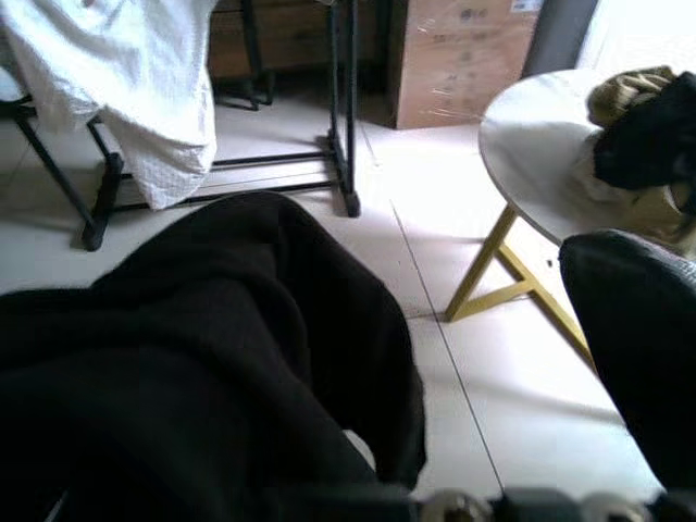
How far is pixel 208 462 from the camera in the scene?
0.060 metres

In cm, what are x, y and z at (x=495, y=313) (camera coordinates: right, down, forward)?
(32.6, 12.6, 95.7)

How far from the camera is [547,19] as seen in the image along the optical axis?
1.123 m

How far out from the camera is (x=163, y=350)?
0.228 feet

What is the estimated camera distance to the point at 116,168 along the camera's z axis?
1.094m

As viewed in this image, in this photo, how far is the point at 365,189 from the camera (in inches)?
44.82

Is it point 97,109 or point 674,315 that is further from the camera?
point 97,109

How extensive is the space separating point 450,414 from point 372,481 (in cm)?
80.1

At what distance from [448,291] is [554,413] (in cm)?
31.7

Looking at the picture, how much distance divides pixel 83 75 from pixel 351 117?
494 mm

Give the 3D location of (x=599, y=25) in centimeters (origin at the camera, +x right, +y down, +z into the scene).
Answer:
(65.5, -61.0, 110.4)

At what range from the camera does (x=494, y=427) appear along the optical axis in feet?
2.622

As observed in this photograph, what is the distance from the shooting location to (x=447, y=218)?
3.570 ft

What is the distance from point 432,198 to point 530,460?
2.118ft

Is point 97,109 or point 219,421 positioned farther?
point 97,109

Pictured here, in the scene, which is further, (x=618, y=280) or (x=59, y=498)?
(x=618, y=280)

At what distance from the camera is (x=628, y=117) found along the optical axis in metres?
0.530

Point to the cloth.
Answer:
(218, 359)
